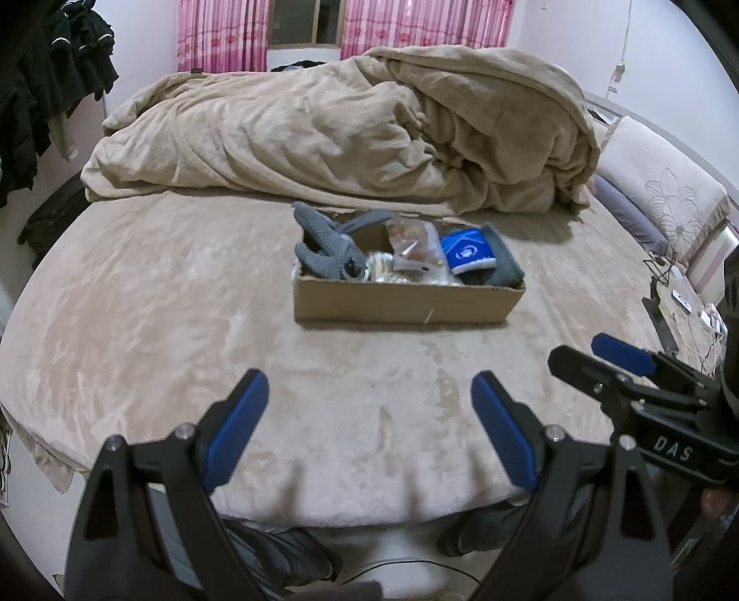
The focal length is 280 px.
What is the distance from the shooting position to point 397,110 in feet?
1.27

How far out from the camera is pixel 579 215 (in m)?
0.68

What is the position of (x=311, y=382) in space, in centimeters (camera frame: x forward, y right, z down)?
(25.1, -5.2, 7.6)

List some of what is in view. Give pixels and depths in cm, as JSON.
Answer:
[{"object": "grey cloth", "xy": [501, 263], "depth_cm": 29.9}, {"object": "shallow cardboard box", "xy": [406, 304], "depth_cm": 28.3}, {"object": "crumpled beige duvet", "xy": [347, 138], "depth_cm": 39.0}, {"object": "blue tissue pack", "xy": [466, 249], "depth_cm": 31.2}, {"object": "beige sheet", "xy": [161, 324], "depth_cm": 25.8}]

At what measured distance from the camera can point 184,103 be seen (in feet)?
1.32

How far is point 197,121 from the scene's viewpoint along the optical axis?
39.0 centimetres

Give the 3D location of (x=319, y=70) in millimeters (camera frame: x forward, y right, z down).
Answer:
(531, -122, -575)

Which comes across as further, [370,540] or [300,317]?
[370,540]

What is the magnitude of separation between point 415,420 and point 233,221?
38.4cm

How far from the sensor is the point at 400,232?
32.1cm

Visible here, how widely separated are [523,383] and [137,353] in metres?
0.43

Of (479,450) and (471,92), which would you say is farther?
(471,92)

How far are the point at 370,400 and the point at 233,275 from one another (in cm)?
22.1

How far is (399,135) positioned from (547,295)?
348mm

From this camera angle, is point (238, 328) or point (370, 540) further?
point (370, 540)

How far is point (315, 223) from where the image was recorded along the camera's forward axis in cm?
28.9

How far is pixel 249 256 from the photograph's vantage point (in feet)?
1.15

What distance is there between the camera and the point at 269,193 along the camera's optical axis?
1.538ft
